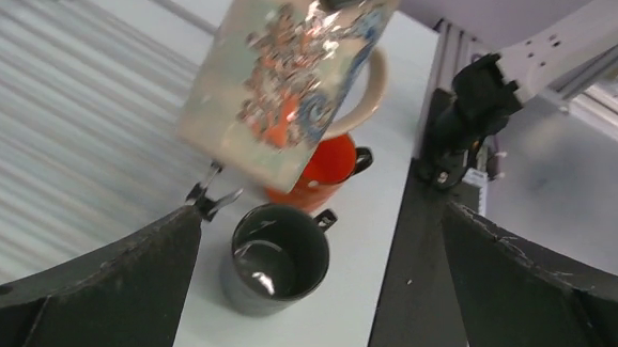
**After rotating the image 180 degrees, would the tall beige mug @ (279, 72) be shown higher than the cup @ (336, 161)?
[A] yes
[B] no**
[B]

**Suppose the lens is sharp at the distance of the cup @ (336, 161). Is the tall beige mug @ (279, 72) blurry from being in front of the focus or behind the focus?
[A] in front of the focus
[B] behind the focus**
[A]

